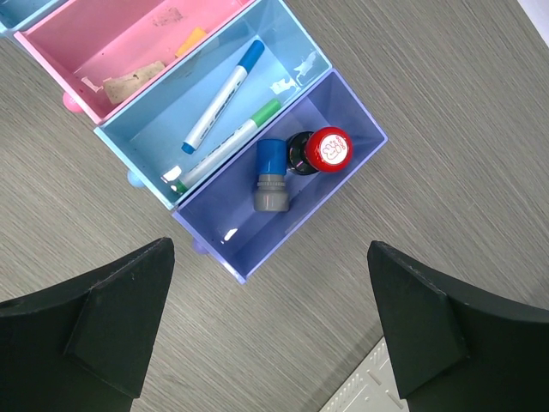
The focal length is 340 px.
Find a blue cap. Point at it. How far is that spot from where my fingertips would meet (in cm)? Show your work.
Where the fingertips would meet: at (269, 246), depth ≈ 14.9 cm
Blue cap: at (250, 57), depth ≈ 30.5 cm
Ahead = object depth - fingertip depth = 30.5 - 14.9 = 15.6 cm
Right of the fingertips ≈ -2.0 cm
Down from the fingertips ≈ -15.2 cm
Total distance = √(ahead² + right² + down²) = √(15.6² + (-2.0)² + (-15.2)²) = 21.9 cm
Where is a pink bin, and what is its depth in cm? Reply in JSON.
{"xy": [90, 42], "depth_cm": 27.0}
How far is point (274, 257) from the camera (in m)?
0.333
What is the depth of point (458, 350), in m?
0.076
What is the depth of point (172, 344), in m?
0.315
